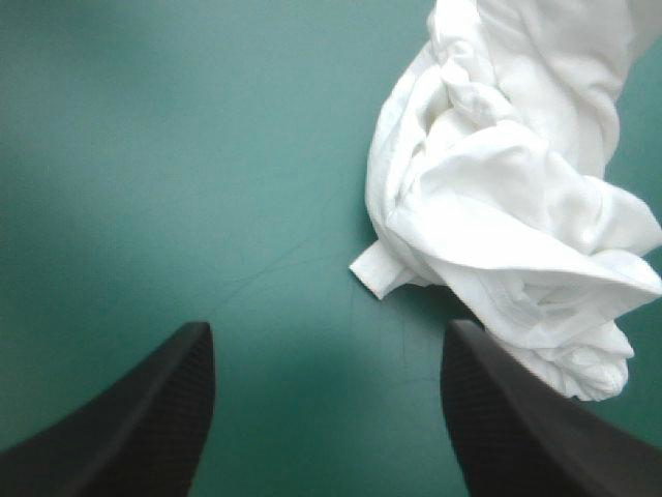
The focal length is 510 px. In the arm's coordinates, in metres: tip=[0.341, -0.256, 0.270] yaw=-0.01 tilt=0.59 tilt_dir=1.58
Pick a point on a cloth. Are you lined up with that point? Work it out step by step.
Cloth: at (490, 202)
Where the gripper would land: (334, 346)
Gap right in the picture ≈ 0.075 m
Gap up in the picture ≈ 0.065 m
Picture right, in the arm's axes = (cos(yaw), sin(yaw)) = (cos(-0.01), sin(-0.01)) = (1.000, -0.010)
Picture up, in the arm's axes = (-sin(yaw), cos(yaw)) = (0.010, 1.000)
Move = gap right * picture right + gap up * picture up = 0.075 * (1.000, -0.010) + 0.065 * (0.010, 1.000) = (0.076, 0.064) m
Goal = tip + move = (0.341, -0.256) + (0.076, 0.064) = (0.417, -0.192) m
Length of the move = sqrt(0.076^2 + 0.064^2) = 0.099 m
Lined up (within 0.02 m)? 0.099 >= 0.02, so no
